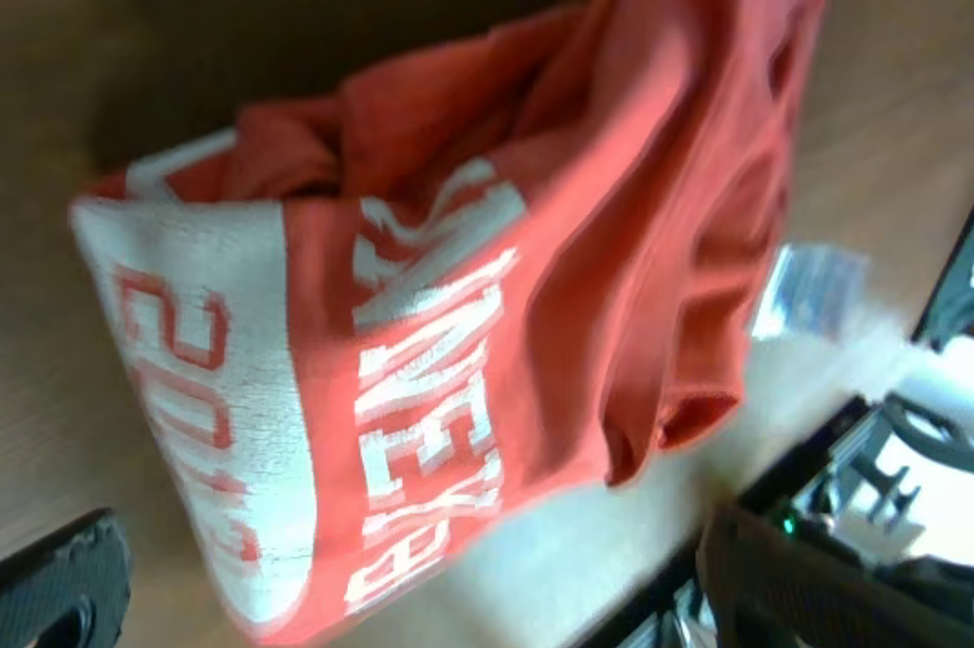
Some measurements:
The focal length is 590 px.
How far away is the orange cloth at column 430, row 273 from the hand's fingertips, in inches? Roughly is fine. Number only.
2
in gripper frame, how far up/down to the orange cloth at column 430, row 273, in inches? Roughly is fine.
1 up
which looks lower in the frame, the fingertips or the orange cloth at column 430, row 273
the fingertips
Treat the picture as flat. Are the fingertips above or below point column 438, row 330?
below
